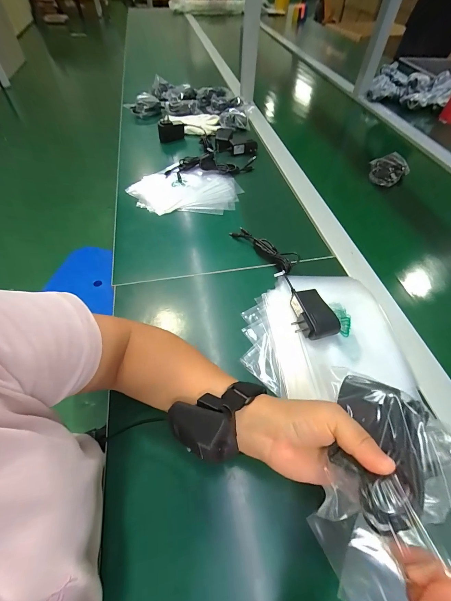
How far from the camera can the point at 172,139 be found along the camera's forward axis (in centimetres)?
76.9

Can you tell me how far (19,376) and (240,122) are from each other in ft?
2.773

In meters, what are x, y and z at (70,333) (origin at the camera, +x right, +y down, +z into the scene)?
(-0.131, 0.028, 0.227)

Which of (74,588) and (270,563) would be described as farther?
(270,563)

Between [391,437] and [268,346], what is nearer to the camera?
[391,437]

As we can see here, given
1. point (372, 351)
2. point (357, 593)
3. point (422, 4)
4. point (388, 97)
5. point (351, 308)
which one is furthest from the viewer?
point (422, 4)

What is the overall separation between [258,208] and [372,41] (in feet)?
2.456

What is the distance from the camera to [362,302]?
416mm

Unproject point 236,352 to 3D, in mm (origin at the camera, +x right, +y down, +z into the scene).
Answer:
(16, 75, 388)

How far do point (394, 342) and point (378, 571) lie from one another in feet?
0.817

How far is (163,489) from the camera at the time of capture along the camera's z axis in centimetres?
28.4

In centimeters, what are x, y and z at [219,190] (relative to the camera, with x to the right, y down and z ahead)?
(-1.4, -25.0, 61.4)

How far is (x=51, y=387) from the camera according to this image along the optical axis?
0.700ft

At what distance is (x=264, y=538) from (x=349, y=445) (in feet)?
0.488

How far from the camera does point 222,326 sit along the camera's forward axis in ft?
1.350

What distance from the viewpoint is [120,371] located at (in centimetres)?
29.1

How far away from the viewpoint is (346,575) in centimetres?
25.0

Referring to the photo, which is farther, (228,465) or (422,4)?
(422,4)

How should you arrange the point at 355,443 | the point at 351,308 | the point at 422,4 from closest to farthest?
1. the point at 355,443
2. the point at 351,308
3. the point at 422,4

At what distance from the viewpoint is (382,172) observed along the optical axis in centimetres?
66.8

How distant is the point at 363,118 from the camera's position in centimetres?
105.0

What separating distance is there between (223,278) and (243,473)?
28.7 centimetres
